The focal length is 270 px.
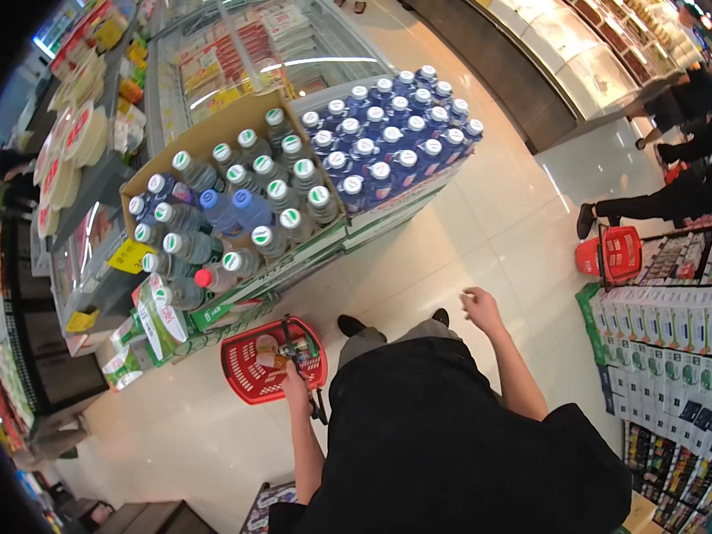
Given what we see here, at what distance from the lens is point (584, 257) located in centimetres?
127.4

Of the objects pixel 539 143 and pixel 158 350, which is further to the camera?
pixel 539 143

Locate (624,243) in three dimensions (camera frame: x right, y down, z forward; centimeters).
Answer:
(178.9, -17.1, 116.4)

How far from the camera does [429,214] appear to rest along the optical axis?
146.6cm

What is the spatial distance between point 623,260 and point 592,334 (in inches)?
22.47

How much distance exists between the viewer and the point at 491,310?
1.675ft

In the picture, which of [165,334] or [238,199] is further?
[165,334]

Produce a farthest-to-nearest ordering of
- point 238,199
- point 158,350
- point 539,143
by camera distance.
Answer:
point 539,143 > point 158,350 > point 238,199

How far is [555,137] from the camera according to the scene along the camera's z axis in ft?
3.75

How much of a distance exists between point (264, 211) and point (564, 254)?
175.8 cm

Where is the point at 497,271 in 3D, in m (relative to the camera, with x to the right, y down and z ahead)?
(0.795, 0.024, 1.402)

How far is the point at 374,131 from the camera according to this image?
1.807 ft

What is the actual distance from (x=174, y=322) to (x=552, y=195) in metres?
2.12

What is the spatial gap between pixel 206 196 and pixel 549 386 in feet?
6.74

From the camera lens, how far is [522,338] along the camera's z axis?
4.476 ft

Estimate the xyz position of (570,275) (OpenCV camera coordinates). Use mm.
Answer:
(1392, 53, 1384)

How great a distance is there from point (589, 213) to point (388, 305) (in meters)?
1.52

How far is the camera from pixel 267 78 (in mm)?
889

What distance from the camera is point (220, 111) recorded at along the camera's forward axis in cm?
41.8

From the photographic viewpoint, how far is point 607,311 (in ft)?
3.63

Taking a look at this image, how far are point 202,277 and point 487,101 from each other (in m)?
1.95

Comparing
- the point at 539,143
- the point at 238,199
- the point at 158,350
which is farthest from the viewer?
the point at 539,143
